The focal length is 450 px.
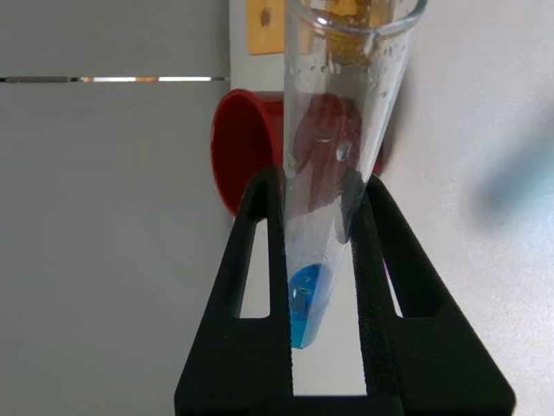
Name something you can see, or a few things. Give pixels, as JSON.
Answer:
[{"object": "little blue liquid", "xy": [304, 303]}]

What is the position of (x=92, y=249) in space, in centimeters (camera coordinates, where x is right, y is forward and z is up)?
(-17.6, 42.5, -3.9)

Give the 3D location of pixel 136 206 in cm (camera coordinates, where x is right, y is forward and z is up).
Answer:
(-13.8, 43.9, 0.2)

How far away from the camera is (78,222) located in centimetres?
41.2

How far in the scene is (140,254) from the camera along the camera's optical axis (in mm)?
452

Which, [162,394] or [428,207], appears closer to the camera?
[428,207]

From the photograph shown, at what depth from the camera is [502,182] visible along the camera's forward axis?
231 mm

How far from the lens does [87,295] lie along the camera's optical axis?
43.3 centimetres

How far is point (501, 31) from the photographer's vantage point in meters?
0.218

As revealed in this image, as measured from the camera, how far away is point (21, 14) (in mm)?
349

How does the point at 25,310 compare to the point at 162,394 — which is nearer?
the point at 25,310

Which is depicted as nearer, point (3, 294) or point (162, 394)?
point (3, 294)

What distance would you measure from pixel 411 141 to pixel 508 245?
83 millimetres

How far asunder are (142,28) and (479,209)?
1.067 ft

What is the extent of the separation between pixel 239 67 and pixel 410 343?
39.3cm

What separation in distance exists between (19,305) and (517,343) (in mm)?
397

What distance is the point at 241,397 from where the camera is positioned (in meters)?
0.069

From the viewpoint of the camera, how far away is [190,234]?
47.6 cm
